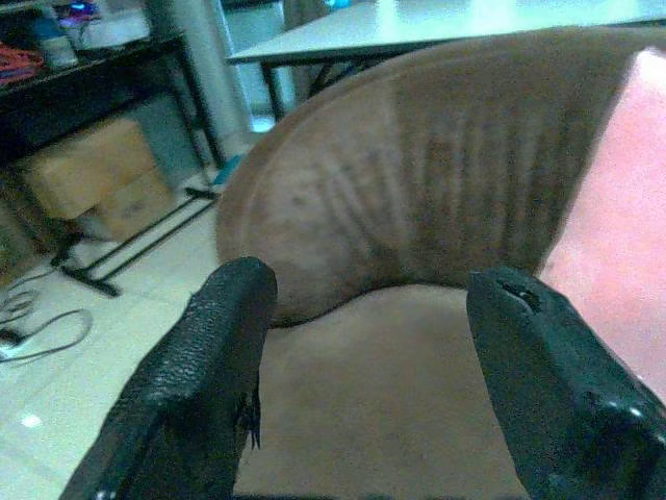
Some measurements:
Q: How far from the camera would you say the spot at pixel 181,377 is (centimeters)? Answer in a sentence.
A: The spot at pixel 181,377 has a depth from the camera of 6.1 centimeters.
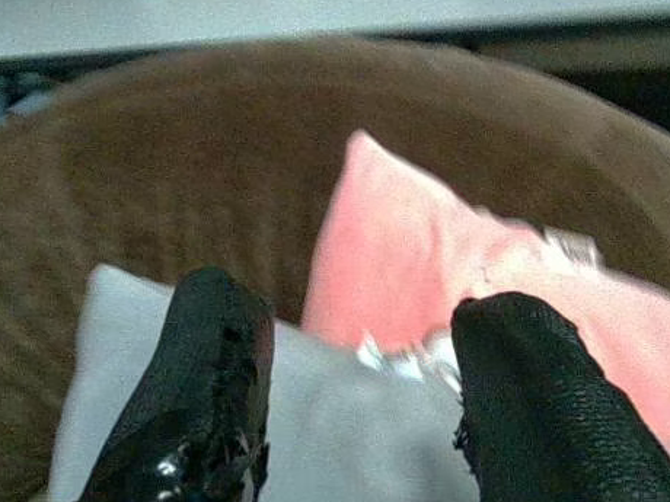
Q: How far from the camera would you say the spot at pixel 146,264 is (centimeters)? Answer in a sentence.
A: The spot at pixel 146,264 has a depth from the camera of 55.7 centimeters.
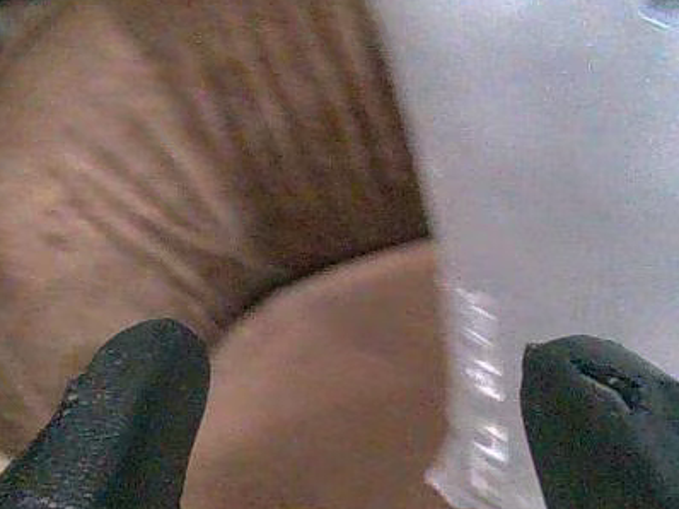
Q: How far from the camera would you say the spot at pixel 91,388 is (centimeters)? Answer in a sentence.
A: The spot at pixel 91,388 has a depth from the camera of 7.0 centimeters.
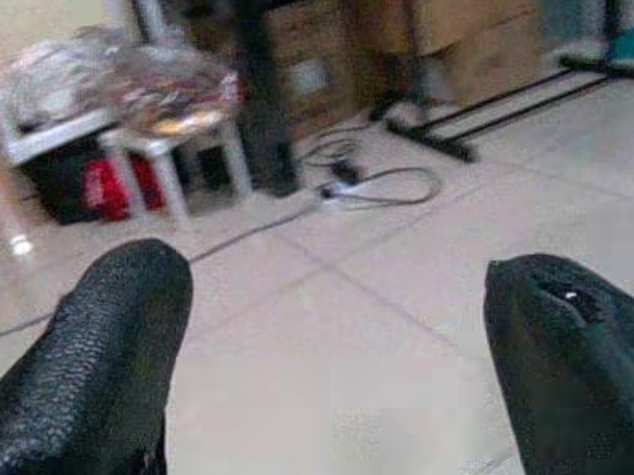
Q: How far from the camera would you say the spot at pixel 44,389 is (centimeters)? Answer in a sentence.
A: The spot at pixel 44,389 has a depth from the camera of 6.1 centimeters.
